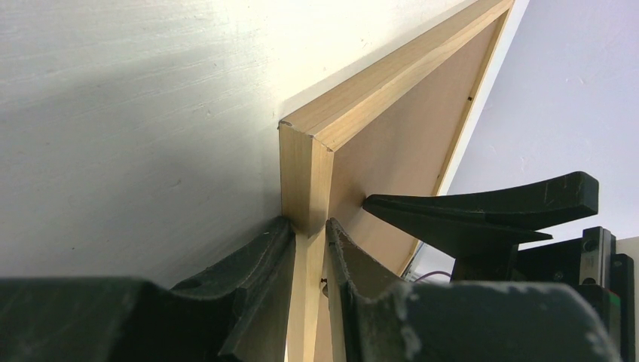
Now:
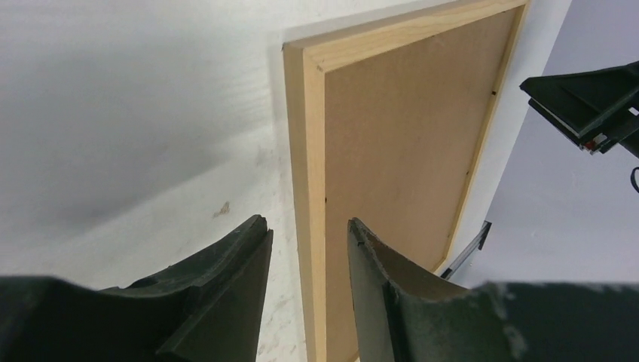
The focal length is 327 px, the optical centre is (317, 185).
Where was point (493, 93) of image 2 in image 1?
[470, 98]
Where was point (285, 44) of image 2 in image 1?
[282, 122]
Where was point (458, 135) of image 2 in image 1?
[437, 148]
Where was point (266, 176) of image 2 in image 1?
hidden
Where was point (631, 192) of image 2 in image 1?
hidden
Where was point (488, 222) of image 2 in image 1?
hidden
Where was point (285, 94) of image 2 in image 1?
[280, 180]
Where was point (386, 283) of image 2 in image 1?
on the gripper
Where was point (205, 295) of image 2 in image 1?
on the gripper
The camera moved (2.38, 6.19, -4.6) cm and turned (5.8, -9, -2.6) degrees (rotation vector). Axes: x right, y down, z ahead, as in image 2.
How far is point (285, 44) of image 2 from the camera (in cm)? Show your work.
In image 1: (282, 122)
Lens distortion: small
Corrected for the turn = (282, 122) rotated by (-5.8, 9, 2.6) degrees = (336, 156)
Disparity in y = 156 - 44 = 112 px
Pixels from centre = 156 - 185 = -29 px
Depth = (focal length * move down - pixels from centre * move ahead) / disparity = (327 * 6.19 - (-29) * (-4.6)) / 112 = (2024.13 - 133.4) / 112 = 1890.73 / 112 = 16.9 cm
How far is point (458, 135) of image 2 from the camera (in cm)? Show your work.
In image 1: (437, 148)
Lens distortion: small
Corrected for the turn = (437, 148) rotated by (-5.8, 9, 2.6) degrees = (499, 187)
Disparity in y = 187 - 135 = 52 px
Pixels from centre = 187 - 185 = 2 px
Depth = (focal length * move down - pixels from centre * move ahead) / disparity = (327 * 6.19 - 2 * (-4.6)) / 52 = (2024.13 - (-9.2)) / 52 = 2033.33 / 52 = 39.1 cm
